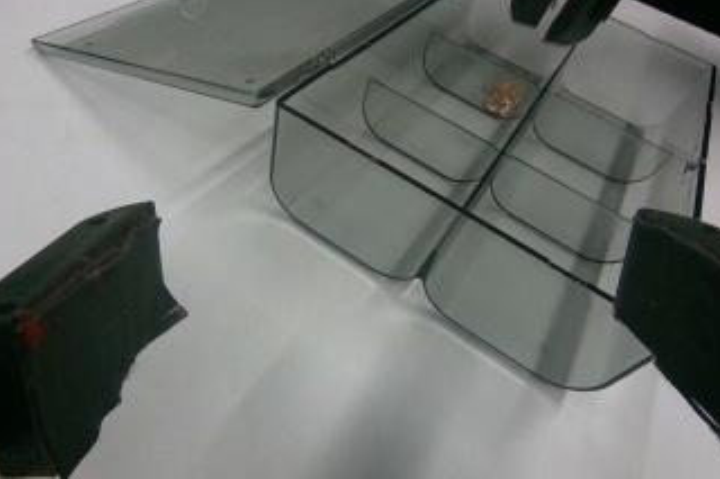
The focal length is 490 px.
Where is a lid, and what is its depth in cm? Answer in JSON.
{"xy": [232, 34], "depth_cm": 24.0}
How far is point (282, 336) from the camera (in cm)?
14.3
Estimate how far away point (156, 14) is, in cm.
24.0
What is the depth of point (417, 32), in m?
0.212
